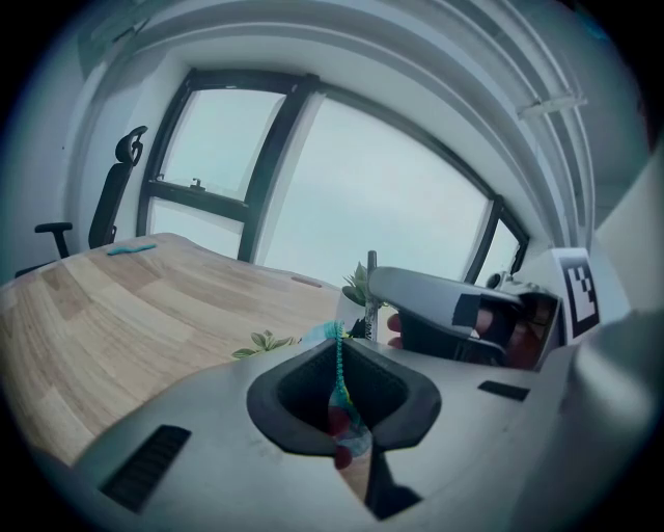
How much distance separates the camera from the point at [426, 198]? Roughly is fine. Use a full sentence. Answer: The point at [426, 198] lies at roughly 37 inches from the camera.
How much distance separates the camera from the point at [448, 228]? Roughly is fine. Use a full sentence. Answer: The point at [448, 228] lies at roughly 40 inches from the camera.
How much distance separates the camera from the point at [376, 134]? Roughly is fine. Use a full sentence. Answer: The point at [376, 134] lies at roughly 31 inches from the camera.
How much distance separates the camera from the point at [346, 254]? Roughly is fine. Use a full sentence. Answer: The point at [346, 254] lies at roughly 38 inches from the camera.
How much distance separates the camera from the point at [422, 131]? Roughly is fine. Use a full sentence. Answer: The point at [422, 131] lies at roughly 30 inches from the camera.
How much distance separates the camera from the point at [250, 273]? Roughly is fine. Use a full sentence. Answer: The point at [250, 273] lies at roughly 19 inches from the camera.
the depth at the point at [472, 228]? Roughly is fine. Use a full sentence. Answer: The camera sees the point at [472, 228] at a depth of 41 inches.
How far would I have to move to get from the point at [426, 198] to the point at [422, 131] in a straight line? Roughly is fine. Use a full sentence. Answer: From the point at [426, 198] to the point at [422, 131] it is 18 inches.
